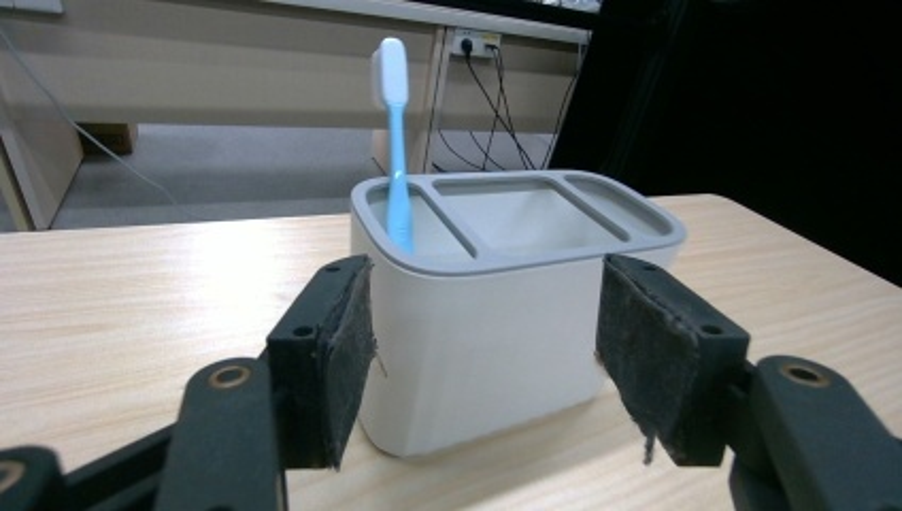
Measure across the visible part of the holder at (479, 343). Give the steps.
Actual size ≈ 13.0 cm
Edges: (514, 172), (527, 423)
Apparent size = √((527 − 514)² + (423 − 172)²) = 251 px
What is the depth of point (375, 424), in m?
0.21
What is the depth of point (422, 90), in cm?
159.6
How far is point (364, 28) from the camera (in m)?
1.41
